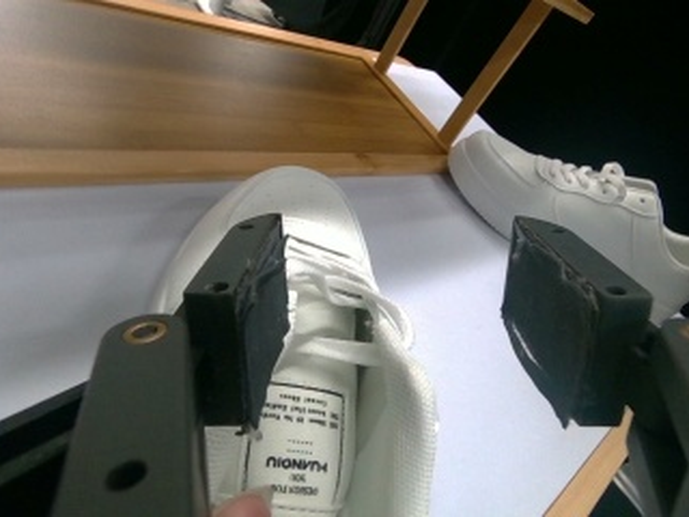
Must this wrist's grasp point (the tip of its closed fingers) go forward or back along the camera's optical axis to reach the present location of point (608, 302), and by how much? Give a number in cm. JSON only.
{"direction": "back", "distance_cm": 3.7}

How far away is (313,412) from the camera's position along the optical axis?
0.171m

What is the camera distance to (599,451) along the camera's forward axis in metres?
0.320

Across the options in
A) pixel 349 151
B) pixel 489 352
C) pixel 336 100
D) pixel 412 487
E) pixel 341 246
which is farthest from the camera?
pixel 336 100

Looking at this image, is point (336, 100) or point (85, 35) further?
point (336, 100)

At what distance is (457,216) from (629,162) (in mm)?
947

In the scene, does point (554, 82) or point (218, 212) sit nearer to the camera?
point (218, 212)

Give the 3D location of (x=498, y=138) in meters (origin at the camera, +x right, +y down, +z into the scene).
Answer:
(0.155, -0.120, 0.462)

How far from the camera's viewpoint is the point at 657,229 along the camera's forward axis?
399 mm

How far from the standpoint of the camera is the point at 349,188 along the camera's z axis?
39.1 centimetres

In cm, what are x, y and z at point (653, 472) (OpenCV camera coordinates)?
(4.6, 3.2, 6.6)

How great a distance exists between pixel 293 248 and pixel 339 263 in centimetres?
2.1

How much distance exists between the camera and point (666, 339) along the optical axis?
0.222 feet

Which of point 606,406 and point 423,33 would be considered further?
point 423,33

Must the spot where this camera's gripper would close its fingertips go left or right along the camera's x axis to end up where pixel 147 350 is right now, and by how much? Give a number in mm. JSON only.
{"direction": "left", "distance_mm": 45}

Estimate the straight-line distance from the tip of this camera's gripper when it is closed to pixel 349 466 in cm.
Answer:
9.9

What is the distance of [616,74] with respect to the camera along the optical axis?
114.6cm

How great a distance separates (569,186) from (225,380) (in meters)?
0.420

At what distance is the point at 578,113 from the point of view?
3.993 ft

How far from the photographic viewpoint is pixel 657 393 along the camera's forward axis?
0.070 metres

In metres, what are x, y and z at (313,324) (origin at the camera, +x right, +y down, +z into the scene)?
(-0.012, 0.026, 0.185)

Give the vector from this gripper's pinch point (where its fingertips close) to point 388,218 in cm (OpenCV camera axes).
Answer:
(2.2, -3.5, 27.9)

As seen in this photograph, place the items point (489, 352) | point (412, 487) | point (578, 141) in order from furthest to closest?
point (578, 141) > point (489, 352) > point (412, 487)

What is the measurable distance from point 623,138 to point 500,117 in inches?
13.92

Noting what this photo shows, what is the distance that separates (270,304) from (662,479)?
0.237 ft

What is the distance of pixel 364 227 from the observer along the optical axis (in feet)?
1.200

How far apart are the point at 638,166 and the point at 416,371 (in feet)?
4.080
